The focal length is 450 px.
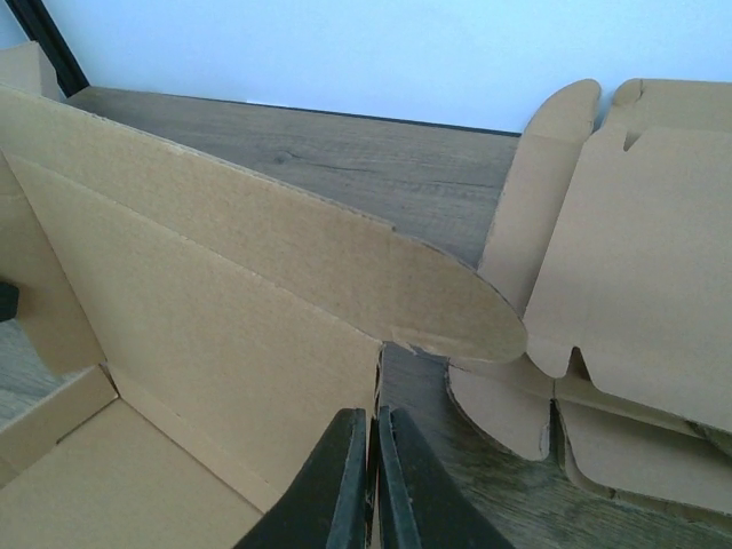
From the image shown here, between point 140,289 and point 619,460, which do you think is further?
point 619,460

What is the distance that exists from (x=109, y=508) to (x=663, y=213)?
376 mm

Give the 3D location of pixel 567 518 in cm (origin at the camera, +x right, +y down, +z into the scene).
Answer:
(9.6, 11.5, 20.7)

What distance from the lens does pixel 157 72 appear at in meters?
0.597

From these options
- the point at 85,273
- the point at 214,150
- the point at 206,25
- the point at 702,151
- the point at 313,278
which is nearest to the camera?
the point at 313,278

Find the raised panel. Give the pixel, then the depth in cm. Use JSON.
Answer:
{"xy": [207, 332], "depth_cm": 15.0}

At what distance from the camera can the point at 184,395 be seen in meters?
0.197

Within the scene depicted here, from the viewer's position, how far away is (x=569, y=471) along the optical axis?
0.199 m

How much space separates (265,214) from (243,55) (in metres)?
0.500

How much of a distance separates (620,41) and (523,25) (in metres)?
0.080

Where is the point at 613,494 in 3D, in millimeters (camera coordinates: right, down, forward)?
(105, 93, 186)

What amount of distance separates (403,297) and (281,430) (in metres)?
0.090

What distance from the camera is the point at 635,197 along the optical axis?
1.002 ft

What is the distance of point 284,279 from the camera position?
108mm

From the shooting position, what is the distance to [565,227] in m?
0.296

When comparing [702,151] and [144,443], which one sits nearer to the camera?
[144,443]

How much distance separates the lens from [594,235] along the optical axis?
288 mm

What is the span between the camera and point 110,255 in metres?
0.166
